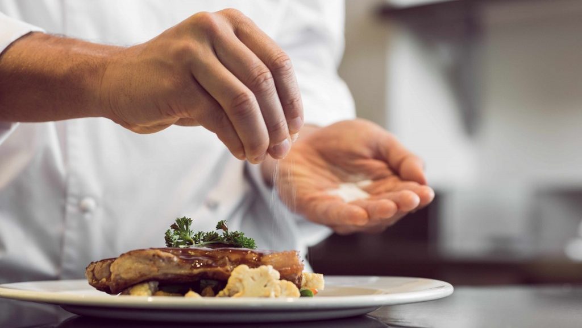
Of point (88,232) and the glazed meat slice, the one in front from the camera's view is the glazed meat slice.
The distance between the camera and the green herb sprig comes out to 27 inches.
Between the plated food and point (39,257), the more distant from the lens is point (39,257).
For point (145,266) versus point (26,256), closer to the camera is point (145,266).
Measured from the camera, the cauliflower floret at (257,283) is 23 inches away.
